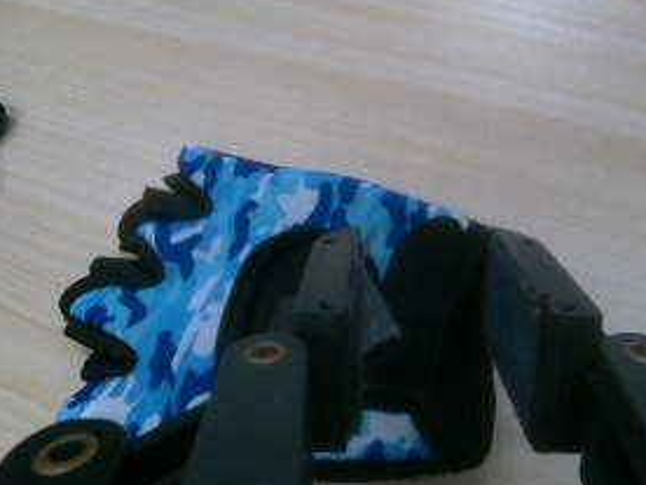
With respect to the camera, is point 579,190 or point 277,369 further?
point 579,190

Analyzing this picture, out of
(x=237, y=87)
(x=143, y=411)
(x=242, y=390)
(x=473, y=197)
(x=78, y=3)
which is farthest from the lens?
(x=78, y=3)

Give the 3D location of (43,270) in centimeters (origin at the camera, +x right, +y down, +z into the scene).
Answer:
(-9.1, 0.9, 17.7)

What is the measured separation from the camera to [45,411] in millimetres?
156

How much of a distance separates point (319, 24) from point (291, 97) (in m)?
0.036

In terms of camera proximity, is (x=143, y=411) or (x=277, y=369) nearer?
(x=277, y=369)

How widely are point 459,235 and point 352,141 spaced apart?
6.8 cm

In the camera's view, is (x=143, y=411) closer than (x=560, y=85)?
Yes

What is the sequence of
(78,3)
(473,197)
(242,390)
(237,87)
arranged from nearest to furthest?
(242,390) → (473,197) → (237,87) → (78,3)

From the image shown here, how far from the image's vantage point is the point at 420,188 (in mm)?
160

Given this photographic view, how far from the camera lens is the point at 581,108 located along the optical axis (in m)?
0.160

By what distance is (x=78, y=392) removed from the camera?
0.144 meters

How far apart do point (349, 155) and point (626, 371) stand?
122mm

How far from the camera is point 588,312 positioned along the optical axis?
6.8cm

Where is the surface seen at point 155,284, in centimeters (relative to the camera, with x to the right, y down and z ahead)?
(-4.7, 1.2, 14.9)

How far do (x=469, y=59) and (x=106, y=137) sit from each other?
0.136 m

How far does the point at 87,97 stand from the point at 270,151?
0.270 feet

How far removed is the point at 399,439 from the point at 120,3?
0.699ft

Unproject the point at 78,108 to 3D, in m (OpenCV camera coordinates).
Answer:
(-0.093, -0.052, 0.205)

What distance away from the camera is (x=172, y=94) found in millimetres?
198

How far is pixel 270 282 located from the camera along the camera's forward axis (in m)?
0.128

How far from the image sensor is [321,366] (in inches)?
2.91

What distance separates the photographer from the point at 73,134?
199 mm
